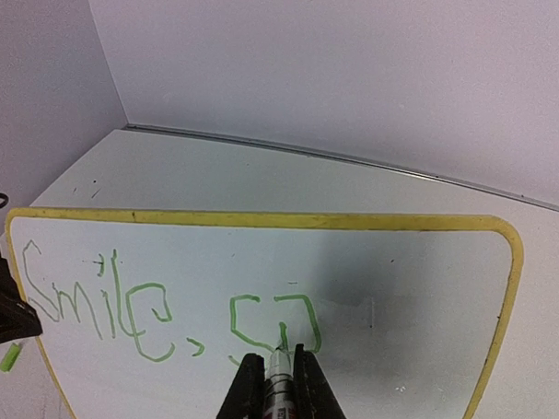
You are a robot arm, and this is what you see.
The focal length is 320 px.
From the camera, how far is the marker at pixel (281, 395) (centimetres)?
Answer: 7.1 centimetres
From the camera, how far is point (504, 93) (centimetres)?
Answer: 33.0 centimetres
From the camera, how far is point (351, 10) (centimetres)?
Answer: 35.1 centimetres
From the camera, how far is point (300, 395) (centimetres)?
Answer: 7.1 centimetres
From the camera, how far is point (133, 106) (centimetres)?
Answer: 65.6 centimetres
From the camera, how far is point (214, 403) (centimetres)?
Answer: 15.7 centimetres
